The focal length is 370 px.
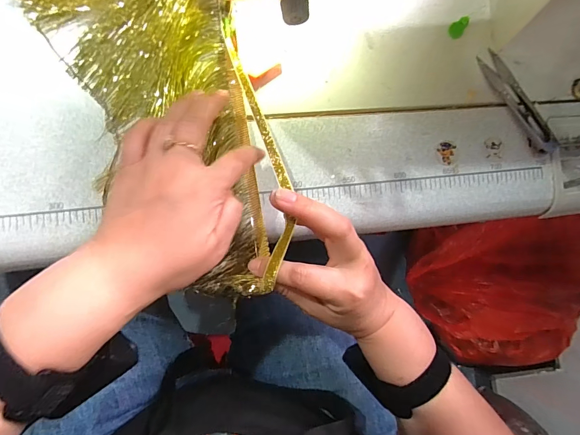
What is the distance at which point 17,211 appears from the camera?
30.0 cm

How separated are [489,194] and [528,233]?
629 mm

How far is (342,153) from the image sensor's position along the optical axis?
0.343 meters

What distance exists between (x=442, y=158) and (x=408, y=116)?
53 mm

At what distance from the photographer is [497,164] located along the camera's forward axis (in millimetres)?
364

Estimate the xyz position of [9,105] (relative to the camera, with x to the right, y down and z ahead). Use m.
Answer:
(-0.234, -0.093, 0.305)

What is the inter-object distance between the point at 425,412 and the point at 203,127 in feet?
0.990

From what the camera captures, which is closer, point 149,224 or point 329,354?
point 149,224

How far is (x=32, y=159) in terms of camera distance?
30.4cm

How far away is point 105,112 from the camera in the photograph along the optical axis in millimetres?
313

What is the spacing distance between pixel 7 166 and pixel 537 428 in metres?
1.126

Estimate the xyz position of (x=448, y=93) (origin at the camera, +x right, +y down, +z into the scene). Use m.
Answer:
(0.156, -0.123, 0.362)

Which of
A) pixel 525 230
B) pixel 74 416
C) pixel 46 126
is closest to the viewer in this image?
pixel 46 126

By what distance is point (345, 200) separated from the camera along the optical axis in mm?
341

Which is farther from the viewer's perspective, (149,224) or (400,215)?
(400,215)

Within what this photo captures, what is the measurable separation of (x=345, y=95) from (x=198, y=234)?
20.1 centimetres

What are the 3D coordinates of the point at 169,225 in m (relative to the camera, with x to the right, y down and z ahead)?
(-0.077, 0.005, 0.234)

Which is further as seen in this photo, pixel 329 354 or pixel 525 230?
pixel 525 230

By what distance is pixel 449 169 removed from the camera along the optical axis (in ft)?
1.173

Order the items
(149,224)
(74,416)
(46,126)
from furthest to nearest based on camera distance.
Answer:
(74,416), (46,126), (149,224)

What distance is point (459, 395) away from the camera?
1.063 ft

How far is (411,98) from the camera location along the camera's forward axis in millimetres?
358

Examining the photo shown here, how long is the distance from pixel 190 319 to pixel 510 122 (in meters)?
0.920
